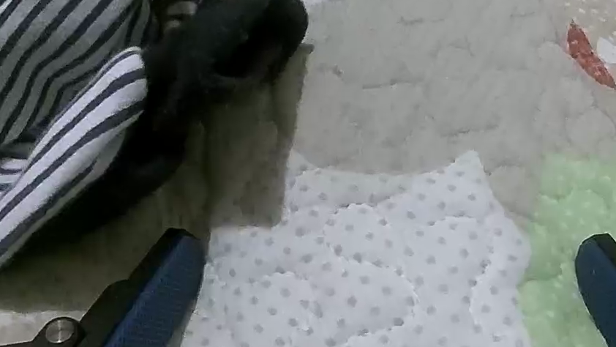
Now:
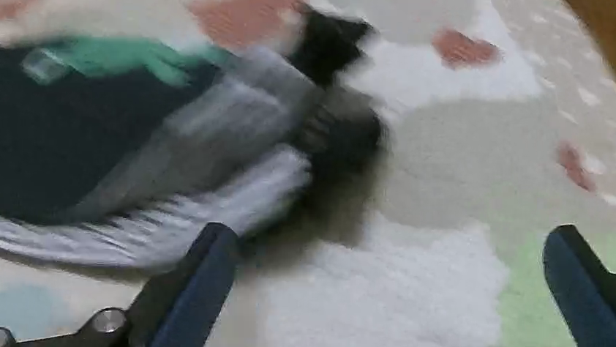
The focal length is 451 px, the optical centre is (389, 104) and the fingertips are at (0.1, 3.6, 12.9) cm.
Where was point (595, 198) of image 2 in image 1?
out of view
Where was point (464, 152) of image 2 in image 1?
[431, 40]
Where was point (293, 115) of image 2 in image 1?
out of view
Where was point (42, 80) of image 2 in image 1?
out of view
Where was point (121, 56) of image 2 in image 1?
out of view
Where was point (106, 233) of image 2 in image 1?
out of view
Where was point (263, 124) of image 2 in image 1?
[94, 16]
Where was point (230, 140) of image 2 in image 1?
[49, 53]
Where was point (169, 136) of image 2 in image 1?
out of view
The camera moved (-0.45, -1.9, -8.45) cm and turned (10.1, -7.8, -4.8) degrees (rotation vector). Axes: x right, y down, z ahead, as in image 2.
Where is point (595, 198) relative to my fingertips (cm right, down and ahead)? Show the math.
In image 1: out of view, so can't triangulate
Depth by eye: about 21.7 cm
Right of the camera: about 10.9 cm
Down from the camera: about 5.0 cm
Offset = (right, down, depth) - fingertips = (10.9, 5.0, 21.7) - (0.1, 3.6, 12.9) = (10.8, 1.4, 8.8) cm
If I closed now, would that point be between the fingertips? no
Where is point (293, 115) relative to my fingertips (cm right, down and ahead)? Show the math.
In image 1: out of view, so can't triangulate
Depth by eye: about 19.1 cm
Right of the camera = (x - centre x) * depth / focal length = (293 - 389) * 19.1 / 451 = -4.1 cm
Down from the camera = (y - centre y) * depth / focal length = (115 - 104) * 19.1 / 451 = 0.5 cm
Offset = (right, down, depth) - fingertips = (-4.1, 0.5, 19.1) - (0.1, 3.6, 12.9) = (-4.2, -3.1, 6.2) cm
If I closed now, would that point be between the fingertips? no
